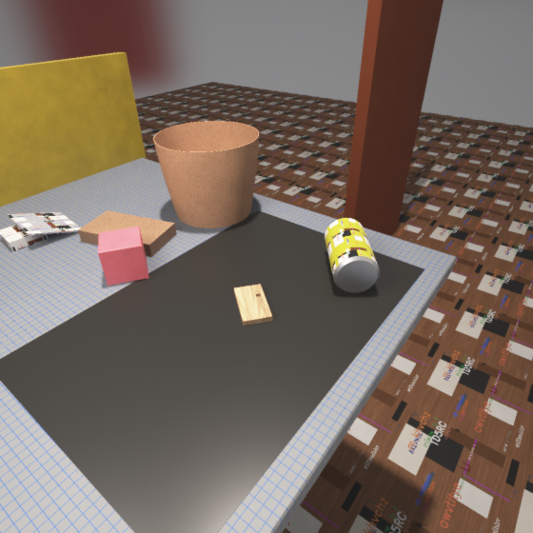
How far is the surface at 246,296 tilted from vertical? roughly 90 deg
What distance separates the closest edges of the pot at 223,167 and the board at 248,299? roughly 199 millimetres
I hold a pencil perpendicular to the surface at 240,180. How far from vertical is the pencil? roughly 83 deg
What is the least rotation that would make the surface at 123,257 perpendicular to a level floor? roughly 0 deg
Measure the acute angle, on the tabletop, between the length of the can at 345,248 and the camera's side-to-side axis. roughly 90 deg
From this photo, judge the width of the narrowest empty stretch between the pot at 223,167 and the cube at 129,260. roughly 114 millimetres
